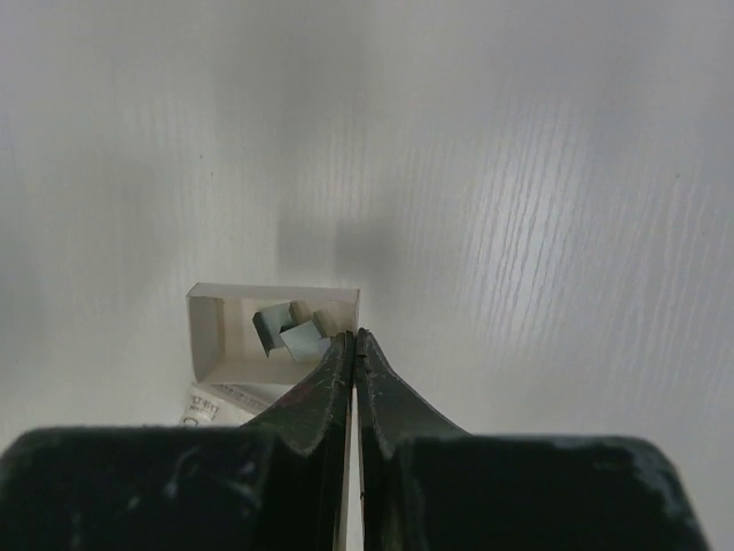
### How far into the scene is the open box at <276, 293>, counting from the camera?
5.7 inches.

### Any idea how far the open box at <276, 293> is from the surface at <117, 161>?
4.3 inches.

### The surface at <117, 161> vs the surface at <586, 82>: is the first one nearer the camera? Yes or no?
No.

### What's the distance from my viewpoint to the surface at <314, 170>?
7.3 inches.

### Need depth of the surface at <323, 392> from the camera.
3.6 inches.

### Camera-to-surface at <134, 53> range?
7.1 inches.

### how far away is the surface at <650, 54> from the camera in this shot
6.4 inches.

### Report the point-to-point distance between the surface at <314, 170> and the surface at <134, 53>.
3.4 inches.

